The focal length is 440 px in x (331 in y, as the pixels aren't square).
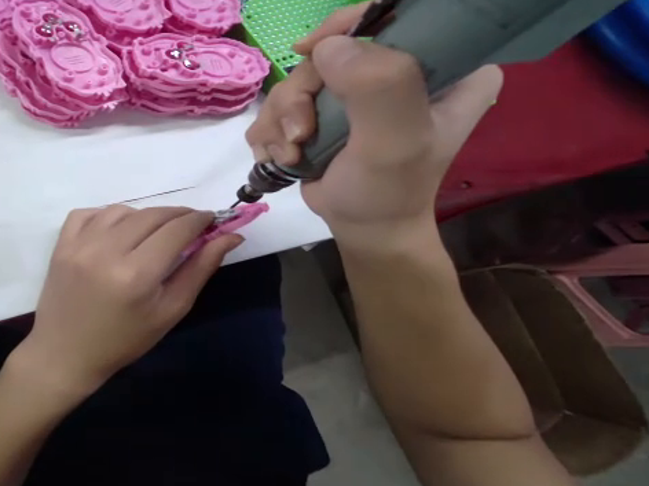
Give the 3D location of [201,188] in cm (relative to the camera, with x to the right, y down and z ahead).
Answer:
(-7.8, -4.6, 28.2)

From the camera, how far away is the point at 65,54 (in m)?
0.22

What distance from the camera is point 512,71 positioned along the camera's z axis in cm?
47.7

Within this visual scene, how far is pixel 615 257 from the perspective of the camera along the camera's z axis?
114.1 centimetres

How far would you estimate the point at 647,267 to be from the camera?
1.13 metres

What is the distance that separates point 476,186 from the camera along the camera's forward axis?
0.41 meters

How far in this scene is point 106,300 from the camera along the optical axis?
0.630 ft

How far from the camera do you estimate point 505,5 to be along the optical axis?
0.12 meters

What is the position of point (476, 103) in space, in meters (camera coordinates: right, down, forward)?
(0.051, -0.066, 0.178)

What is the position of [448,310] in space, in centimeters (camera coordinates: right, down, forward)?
(5.4, 4.2, 25.7)

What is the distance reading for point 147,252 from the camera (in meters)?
0.20

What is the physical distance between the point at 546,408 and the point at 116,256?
1.37m

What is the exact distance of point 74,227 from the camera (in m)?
0.22
